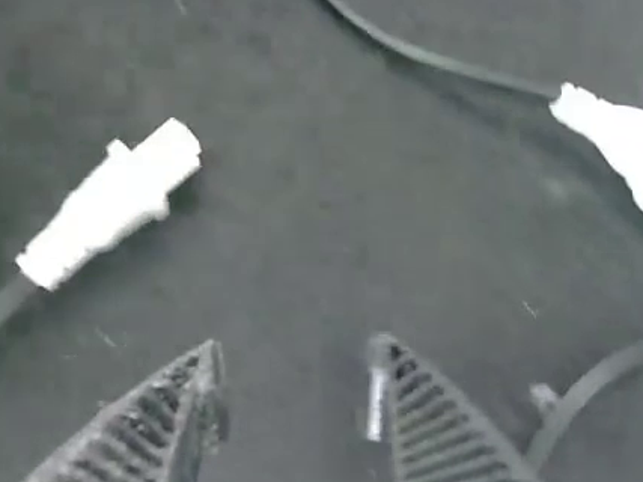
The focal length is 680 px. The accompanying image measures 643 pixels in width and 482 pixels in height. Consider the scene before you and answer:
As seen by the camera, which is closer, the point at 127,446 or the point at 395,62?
the point at 127,446

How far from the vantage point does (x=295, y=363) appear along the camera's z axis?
0.186 metres

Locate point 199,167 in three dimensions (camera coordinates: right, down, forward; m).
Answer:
(-0.034, -0.020, 0.189)

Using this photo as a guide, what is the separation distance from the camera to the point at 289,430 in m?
0.184

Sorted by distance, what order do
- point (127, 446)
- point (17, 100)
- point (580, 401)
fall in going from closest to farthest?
1. point (127, 446)
2. point (17, 100)
3. point (580, 401)

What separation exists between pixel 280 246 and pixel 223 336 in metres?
0.030

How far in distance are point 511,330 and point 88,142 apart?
130 mm

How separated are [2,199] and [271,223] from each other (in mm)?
71

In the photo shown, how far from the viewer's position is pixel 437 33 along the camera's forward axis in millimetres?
210

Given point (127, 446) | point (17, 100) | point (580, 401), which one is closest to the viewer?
point (127, 446)

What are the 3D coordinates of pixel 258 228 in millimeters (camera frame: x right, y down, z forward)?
(-18, -4, 190)

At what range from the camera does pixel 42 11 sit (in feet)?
0.608

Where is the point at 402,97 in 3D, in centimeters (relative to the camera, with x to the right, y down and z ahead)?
(2.4, -4.2, 20.5)

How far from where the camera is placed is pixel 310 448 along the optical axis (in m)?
0.184

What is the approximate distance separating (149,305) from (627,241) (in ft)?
0.470

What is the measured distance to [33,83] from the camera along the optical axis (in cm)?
18.2

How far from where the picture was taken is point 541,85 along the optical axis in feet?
0.696

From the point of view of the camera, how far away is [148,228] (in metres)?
0.183

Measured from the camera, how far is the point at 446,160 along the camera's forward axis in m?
0.205

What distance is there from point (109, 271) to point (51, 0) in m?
0.075

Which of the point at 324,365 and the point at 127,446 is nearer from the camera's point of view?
the point at 127,446

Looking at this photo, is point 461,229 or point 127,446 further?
point 461,229

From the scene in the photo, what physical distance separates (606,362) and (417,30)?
0.112 metres
